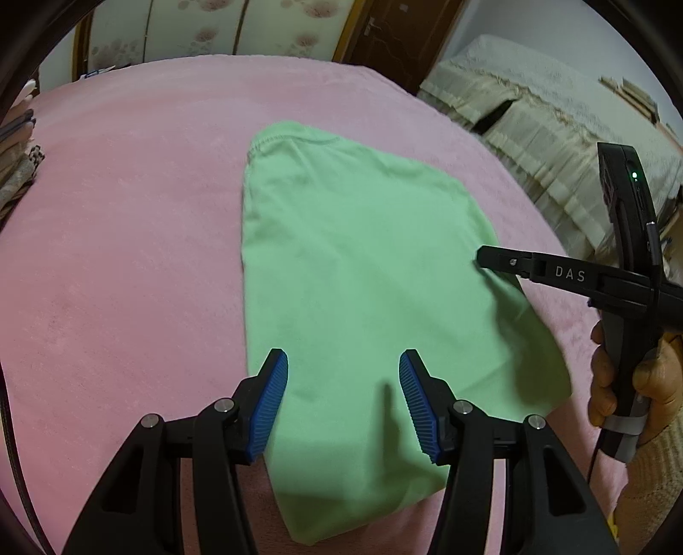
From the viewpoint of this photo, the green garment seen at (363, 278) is 6.8 inches away.
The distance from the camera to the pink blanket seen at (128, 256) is 5.3 inches.
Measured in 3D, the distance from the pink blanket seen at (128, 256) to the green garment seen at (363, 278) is 6.5 inches.
